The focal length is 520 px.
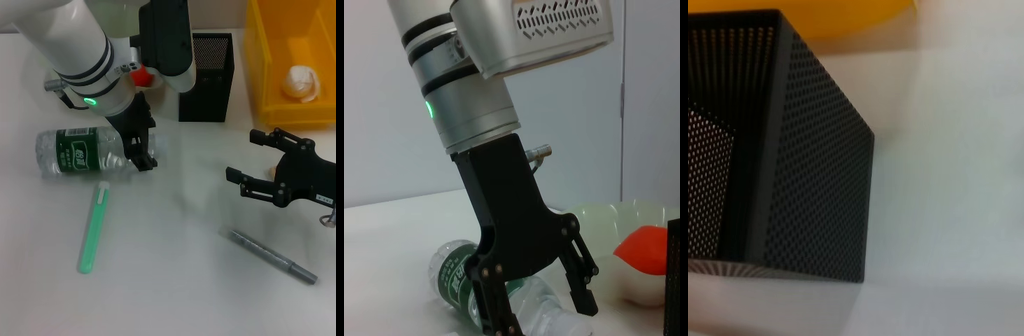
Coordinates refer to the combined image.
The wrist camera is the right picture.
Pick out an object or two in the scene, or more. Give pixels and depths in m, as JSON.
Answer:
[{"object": "pen holder", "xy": [819, 194], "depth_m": 0.180}]

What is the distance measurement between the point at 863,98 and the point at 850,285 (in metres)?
0.091

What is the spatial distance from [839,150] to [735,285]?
0.313ft

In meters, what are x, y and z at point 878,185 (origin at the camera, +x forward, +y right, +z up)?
(0.246, 0.011, -0.008)

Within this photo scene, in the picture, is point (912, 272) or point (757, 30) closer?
point (757, 30)

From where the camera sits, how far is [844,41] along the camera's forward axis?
272 mm

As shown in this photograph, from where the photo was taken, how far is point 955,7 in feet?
0.851

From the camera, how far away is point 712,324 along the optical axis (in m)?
0.251

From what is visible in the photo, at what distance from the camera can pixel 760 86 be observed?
202mm

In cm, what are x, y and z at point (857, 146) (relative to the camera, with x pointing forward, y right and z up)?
(22.3, 0.1, 0.9)

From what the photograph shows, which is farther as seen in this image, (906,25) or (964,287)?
(906,25)

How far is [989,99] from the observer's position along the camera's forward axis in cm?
24.2

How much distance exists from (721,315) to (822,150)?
0.113 metres

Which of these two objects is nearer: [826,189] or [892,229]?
[826,189]

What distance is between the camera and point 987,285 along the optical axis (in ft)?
0.720

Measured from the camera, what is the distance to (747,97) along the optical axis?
0.704 ft

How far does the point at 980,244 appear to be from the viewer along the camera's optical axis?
0.738 ft

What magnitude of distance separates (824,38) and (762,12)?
0.401ft
